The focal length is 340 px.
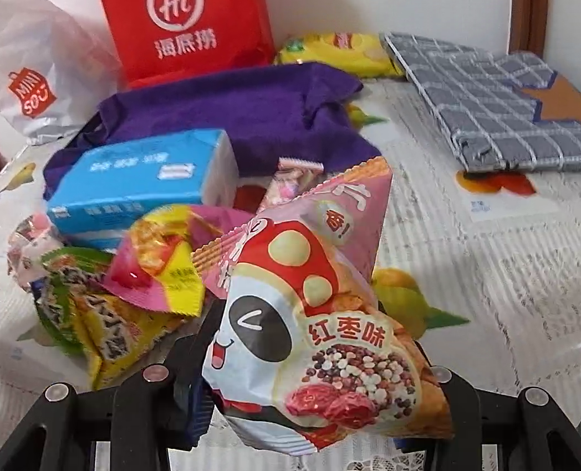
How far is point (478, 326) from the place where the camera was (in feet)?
0.589

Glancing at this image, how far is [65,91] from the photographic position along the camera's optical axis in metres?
0.414

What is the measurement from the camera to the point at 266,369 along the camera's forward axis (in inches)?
2.67

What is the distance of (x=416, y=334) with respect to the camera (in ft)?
0.607

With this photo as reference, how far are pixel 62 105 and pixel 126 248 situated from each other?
0.412 meters

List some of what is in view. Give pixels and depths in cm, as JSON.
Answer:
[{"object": "larger pink packet", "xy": [324, 322], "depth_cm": 7.0}]

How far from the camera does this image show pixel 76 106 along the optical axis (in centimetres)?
44.4

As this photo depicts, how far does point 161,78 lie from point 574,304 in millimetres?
557

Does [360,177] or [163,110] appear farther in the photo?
[163,110]

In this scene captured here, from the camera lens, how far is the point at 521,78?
1.228 ft

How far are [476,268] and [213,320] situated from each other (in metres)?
0.186

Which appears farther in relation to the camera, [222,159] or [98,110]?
[98,110]

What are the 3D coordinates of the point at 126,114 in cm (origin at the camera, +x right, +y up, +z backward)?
(-25.6, 18.5, -46.2)

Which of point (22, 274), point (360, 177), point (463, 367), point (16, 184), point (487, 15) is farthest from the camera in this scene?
point (487, 15)

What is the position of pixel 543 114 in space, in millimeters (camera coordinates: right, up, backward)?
(298, 140, -304)

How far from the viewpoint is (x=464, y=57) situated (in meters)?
0.434

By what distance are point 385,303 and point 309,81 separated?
1.046ft

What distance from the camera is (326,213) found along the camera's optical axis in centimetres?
9.3
